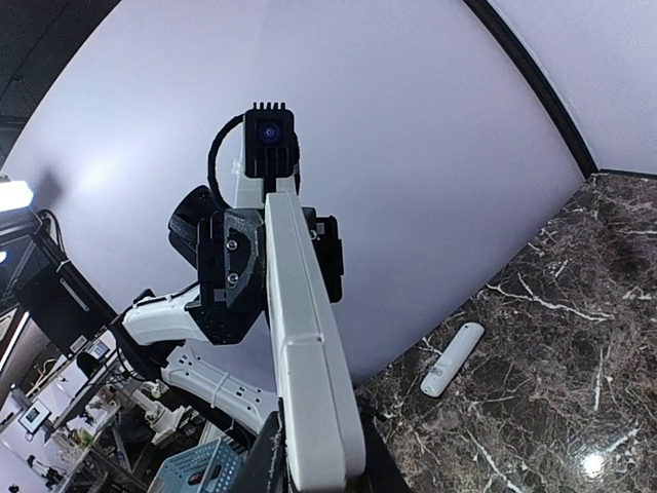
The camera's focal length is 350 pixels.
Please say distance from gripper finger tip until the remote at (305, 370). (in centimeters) 2.5
